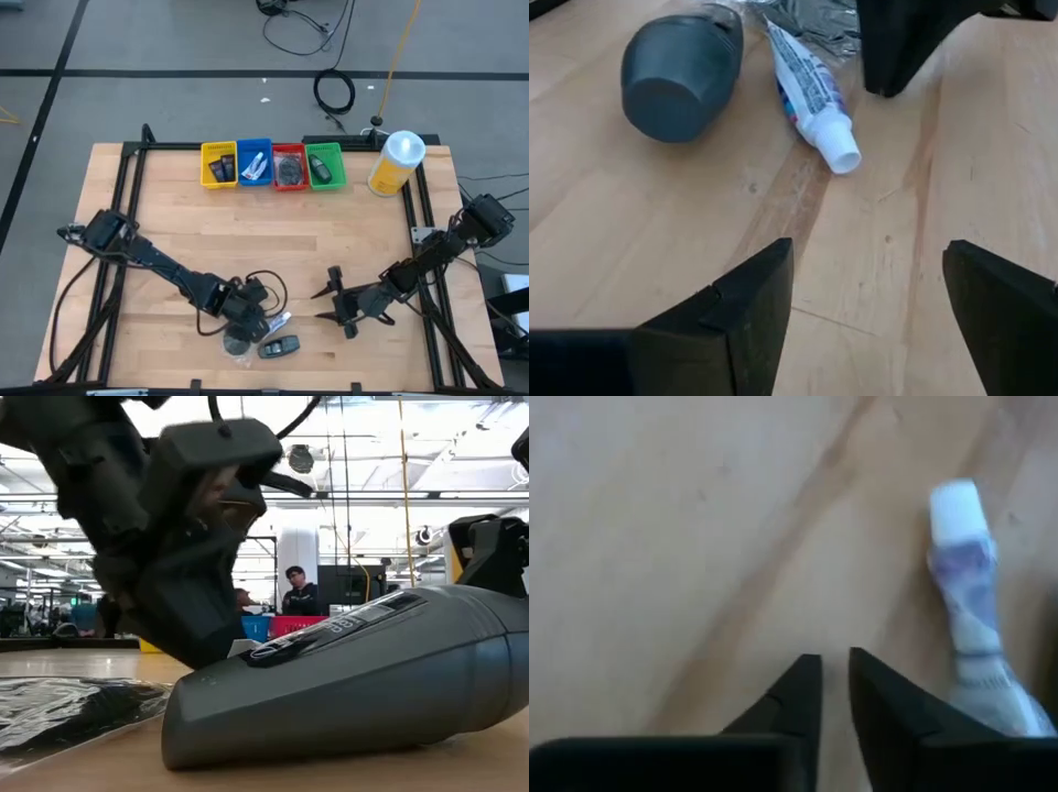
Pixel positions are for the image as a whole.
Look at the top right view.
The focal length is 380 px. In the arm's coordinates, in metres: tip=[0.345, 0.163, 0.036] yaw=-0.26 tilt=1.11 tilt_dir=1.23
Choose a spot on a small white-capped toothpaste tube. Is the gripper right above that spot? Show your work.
Small white-capped toothpaste tube: at (810, 92)
Going straight down, the gripper lands at: (841, 314)
Error right in the picture: about -0.019 m
Error up in the picture: about 0.097 m
Picture right, in the arm's axes = (cos(yaw), sin(yaw)) = (cos(-0.26), sin(-0.26)) = (0.966, -0.257)
Picture up, in the arm's axes = (-sin(yaw), cos(yaw)) = (0.257, 0.966)
Move = error right * picture right + error up * picture up = -0.019 * (0.966, -0.257) + 0.097 * (0.257, 0.966) = (0.007, 0.099) m
Goal = tip + move = (0.345, 0.163) + (0.007, 0.099) = (0.352, 0.262) m
Distance to move = sqrt(0.007^2 + 0.099^2) = 0.099 m
Lined up (within 0.02 m)? 0.099 >= 0.02, so no
